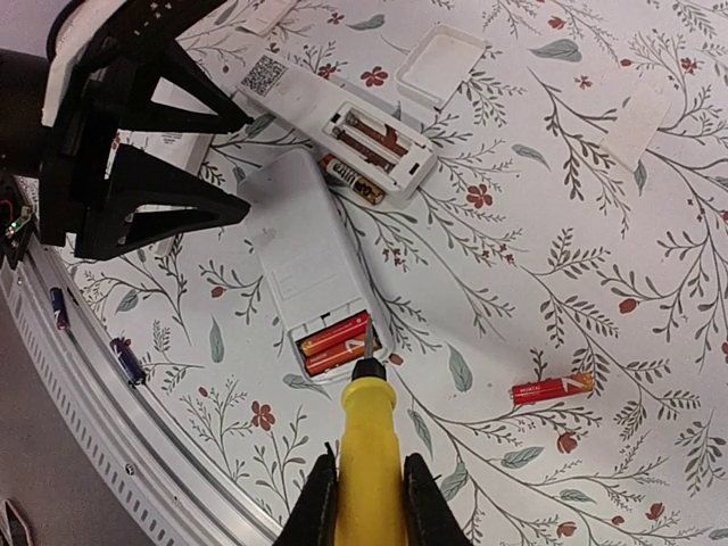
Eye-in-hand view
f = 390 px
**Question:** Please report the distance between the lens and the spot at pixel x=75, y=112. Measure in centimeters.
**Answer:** Its depth is about 11.3cm.

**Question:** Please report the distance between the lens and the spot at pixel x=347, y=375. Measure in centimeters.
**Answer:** Its depth is about 21.1cm.

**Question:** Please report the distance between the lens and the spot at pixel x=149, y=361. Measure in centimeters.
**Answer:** Its depth is about 26.0cm.

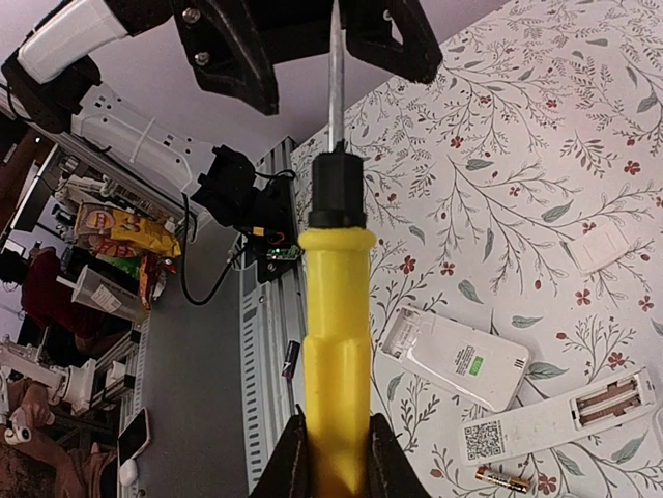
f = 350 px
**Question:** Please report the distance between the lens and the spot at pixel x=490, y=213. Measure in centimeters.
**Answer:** Its depth is about 32.3cm.

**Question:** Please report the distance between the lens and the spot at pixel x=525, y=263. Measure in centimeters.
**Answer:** Its depth is about 27.8cm.

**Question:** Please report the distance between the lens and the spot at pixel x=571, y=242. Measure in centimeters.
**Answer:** Its depth is about 25.4cm.

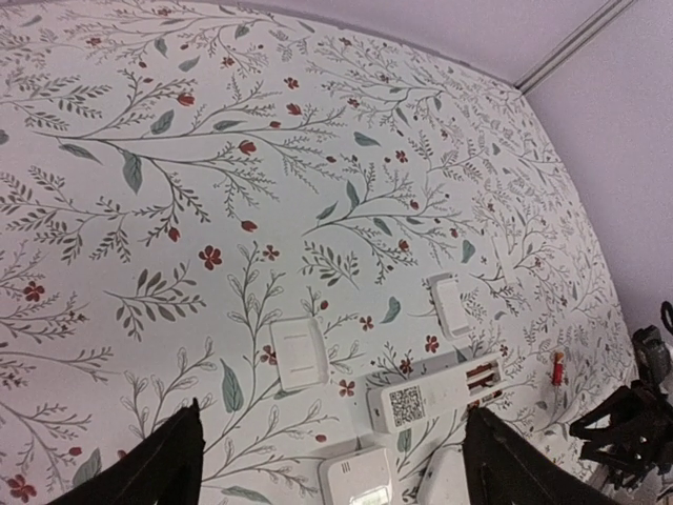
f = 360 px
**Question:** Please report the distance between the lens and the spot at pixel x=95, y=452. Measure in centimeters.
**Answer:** Its depth is about 15.7cm.

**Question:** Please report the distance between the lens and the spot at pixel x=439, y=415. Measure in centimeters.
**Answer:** Its depth is about 25.0cm.

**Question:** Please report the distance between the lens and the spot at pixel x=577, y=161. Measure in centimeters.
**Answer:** Its depth is about 65.9cm.

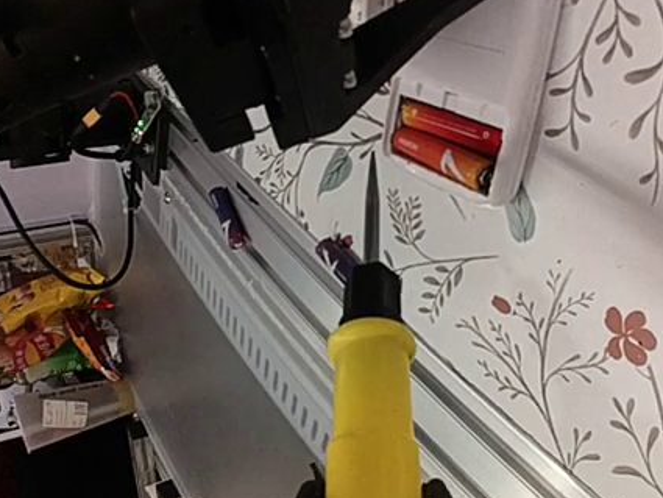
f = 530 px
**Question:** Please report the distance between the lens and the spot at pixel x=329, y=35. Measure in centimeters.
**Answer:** Its depth is about 10.8cm.

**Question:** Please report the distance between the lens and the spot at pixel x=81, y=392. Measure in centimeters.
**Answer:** Its depth is about 70.2cm.

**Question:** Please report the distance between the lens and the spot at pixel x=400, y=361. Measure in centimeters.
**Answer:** Its depth is about 10.2cm.

